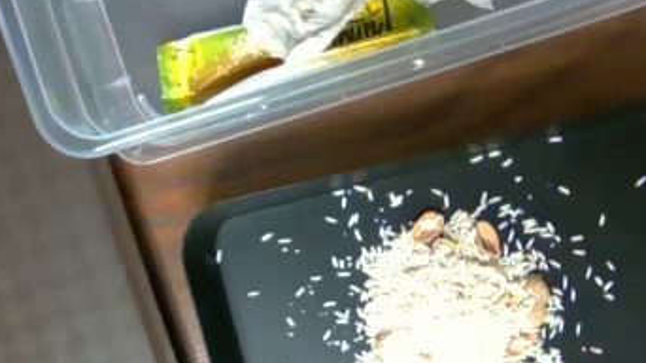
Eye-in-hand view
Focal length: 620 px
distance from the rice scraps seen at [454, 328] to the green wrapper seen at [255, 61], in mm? 169 mm
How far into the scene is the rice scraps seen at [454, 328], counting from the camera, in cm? 32.0 cm
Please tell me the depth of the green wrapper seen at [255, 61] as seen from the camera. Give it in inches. 11.8 in
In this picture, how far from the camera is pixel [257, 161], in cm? 32.1 cm
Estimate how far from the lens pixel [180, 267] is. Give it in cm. 31.8 cm
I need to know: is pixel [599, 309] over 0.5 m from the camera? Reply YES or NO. NO
